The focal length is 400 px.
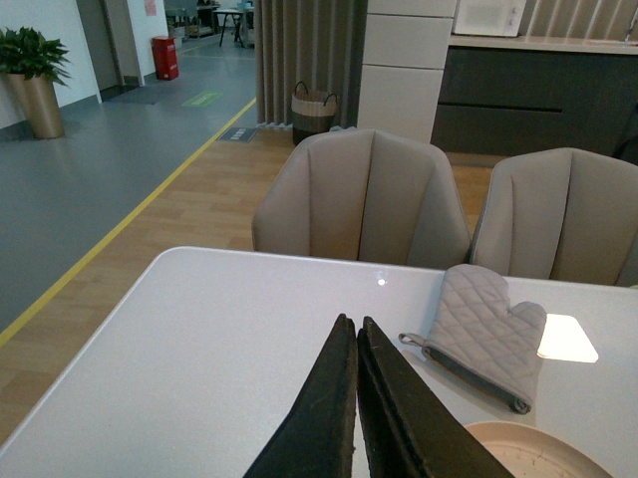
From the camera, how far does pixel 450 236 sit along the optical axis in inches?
31.69

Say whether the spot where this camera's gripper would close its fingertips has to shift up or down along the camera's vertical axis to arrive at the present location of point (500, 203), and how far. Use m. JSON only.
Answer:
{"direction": "up", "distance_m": 0.102}

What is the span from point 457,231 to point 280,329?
42.1 centimetres

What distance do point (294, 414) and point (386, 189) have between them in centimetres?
80.0

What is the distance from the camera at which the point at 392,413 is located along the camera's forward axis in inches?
2.68

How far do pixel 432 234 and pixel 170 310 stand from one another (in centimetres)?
52.5

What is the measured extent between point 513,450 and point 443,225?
18.40 inches

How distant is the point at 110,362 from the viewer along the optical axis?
53.4 cm

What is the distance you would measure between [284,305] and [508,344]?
33.3cm

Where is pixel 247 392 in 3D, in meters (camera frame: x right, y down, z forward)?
(-0.089, 0.187, 0.497)

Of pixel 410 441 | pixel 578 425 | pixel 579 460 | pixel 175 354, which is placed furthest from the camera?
pixel 175 354

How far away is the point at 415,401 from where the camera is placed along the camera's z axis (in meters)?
0.069

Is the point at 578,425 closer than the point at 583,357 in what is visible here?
Yes

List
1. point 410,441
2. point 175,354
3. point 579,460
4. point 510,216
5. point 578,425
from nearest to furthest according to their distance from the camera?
point 410,441
point 579,460
point 578,425
point 175,354
point 510,216

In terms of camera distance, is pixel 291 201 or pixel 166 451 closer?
pixel 166 451

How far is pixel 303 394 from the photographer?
71 millimetres

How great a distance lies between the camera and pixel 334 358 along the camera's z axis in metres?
0.081

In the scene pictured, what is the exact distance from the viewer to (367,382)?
3.21 inches

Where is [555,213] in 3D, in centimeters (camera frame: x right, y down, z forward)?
(48.6, -6.2, 80.8)

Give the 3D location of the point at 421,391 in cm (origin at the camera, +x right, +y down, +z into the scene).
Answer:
(1.9, 2.7, 7.2)

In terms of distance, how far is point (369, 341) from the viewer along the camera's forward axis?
88 millimetres

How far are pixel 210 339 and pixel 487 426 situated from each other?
0.376 meters

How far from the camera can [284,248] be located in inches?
33.65

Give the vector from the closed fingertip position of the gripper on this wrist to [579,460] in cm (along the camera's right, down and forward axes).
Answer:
(25.6, 19.9, 29.9)

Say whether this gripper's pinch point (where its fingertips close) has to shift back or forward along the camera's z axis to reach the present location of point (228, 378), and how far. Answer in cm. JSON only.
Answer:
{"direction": "forward", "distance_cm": 41.5}

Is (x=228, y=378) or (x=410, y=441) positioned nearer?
(x=410, y=441)

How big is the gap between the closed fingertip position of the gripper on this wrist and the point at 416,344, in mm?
483
